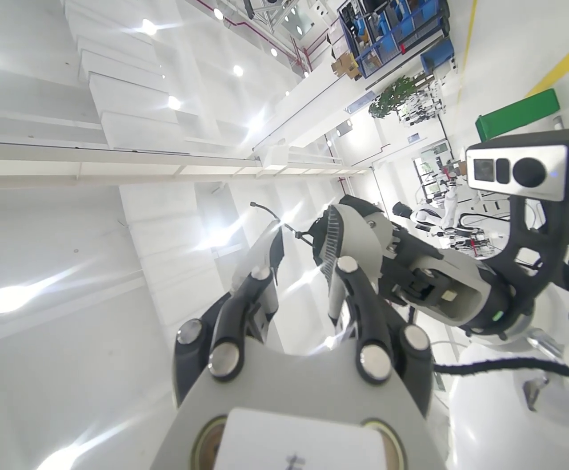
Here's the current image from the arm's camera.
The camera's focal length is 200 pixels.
further back: the spot at x=134, y=143 or the spot at x=376, y=326: spot at x=134, y=143
farther from viewpoint the spot at x=377, y=139 vs the spot at x=226, y=141: spot at x=377, y=139
nearest pick (the spot at x=149, y=370, the spot at x=436, y=156): spot at x=149, y=370
the spot at x=120, y=127 distance to camera (metres): 2.43
